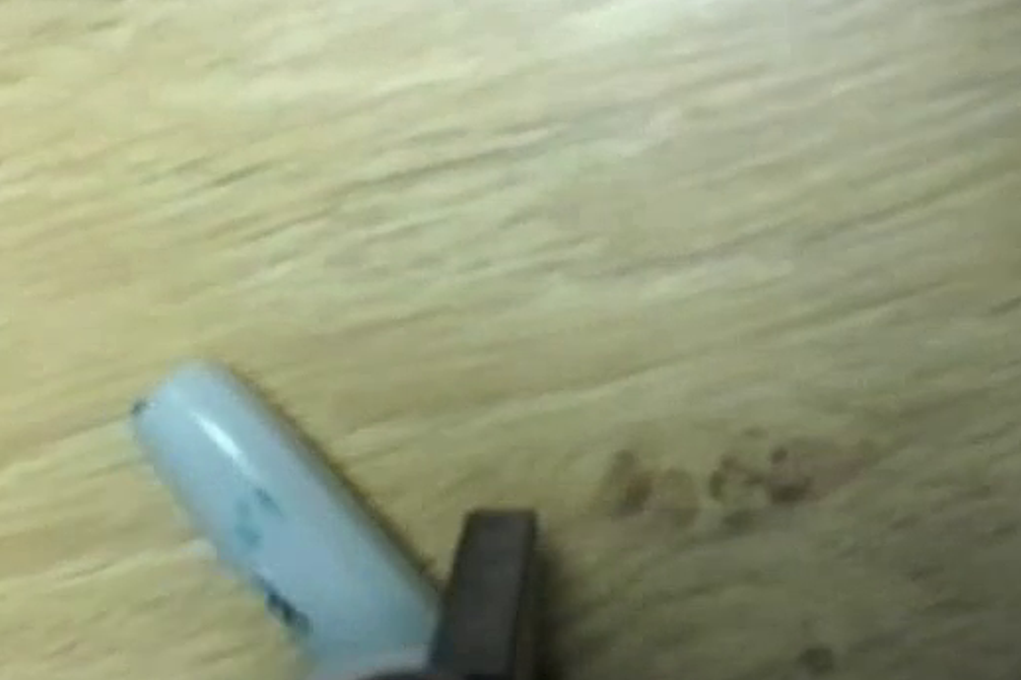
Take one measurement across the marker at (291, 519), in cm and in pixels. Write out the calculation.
Real span ≈ 1.7 cm
Endpoints: (223, 559), (351, 485)
Span in pixels = √((351 − 223)² + (559 − 485)²) = 148 px
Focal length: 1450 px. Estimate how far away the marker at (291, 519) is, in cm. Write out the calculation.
Depth = focal length × real span / span in pixels = 1450 × 1.7 / 148 = 16.7 cm
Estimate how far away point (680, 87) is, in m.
0.164
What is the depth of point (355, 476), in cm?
17.5
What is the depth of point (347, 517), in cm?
17.0
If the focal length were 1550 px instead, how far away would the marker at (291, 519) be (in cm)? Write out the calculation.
Depth = focal length × real span / span in pixels = 1550 × 1.7 / 148 = 17.8 cm
